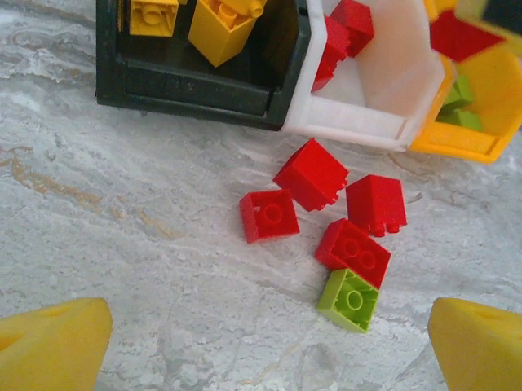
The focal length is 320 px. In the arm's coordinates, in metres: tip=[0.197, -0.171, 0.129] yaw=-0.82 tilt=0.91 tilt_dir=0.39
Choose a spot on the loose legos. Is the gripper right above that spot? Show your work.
Loose legos: at (311, 173)
Going straight down, the gripper lands at: (189, 320)
Offset right in the image ~ 0.070 m
Offset up in the image ~ 0.097 m
Image right, in the arm's axes = (cos(yaw), sin(yaw)) = (cos(-0.82), sin(-0.82)) = (0.682, -0.731)
Image up, in the arm's axes = (-sin(yaw), cos(yaw)) = (0.731, 0.682)
Move = offset right * image right + offset up * image up = 0.070 * (0.682, -0.731) + 0.097 * (0.731, 0.682) = (0.119, 0.015) m
New position = tip + move = (0.197, -0.171) + (0.119, 0.015) = (0.316, -0.156) m
Distance to move = sqrt(0.119**2 + 0.015**2) = 0.120 m
Lined up (within 0.02 m)? 0.120 >= 0.02, so no
